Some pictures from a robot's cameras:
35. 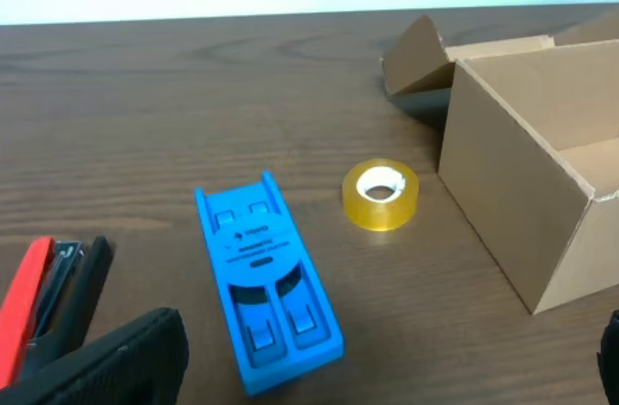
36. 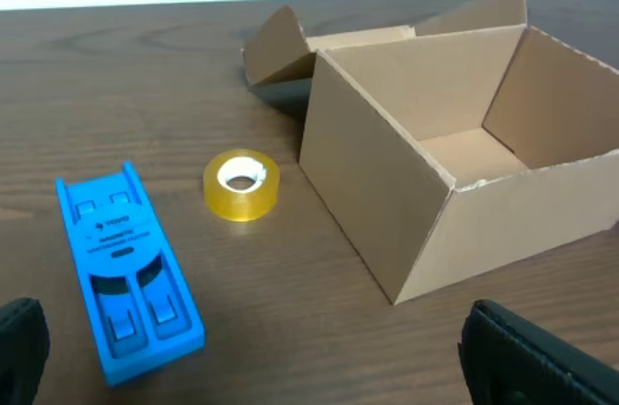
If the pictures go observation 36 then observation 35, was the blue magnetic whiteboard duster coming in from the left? yes
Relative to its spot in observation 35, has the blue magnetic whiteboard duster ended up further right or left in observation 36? left
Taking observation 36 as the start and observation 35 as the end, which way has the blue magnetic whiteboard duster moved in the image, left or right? right
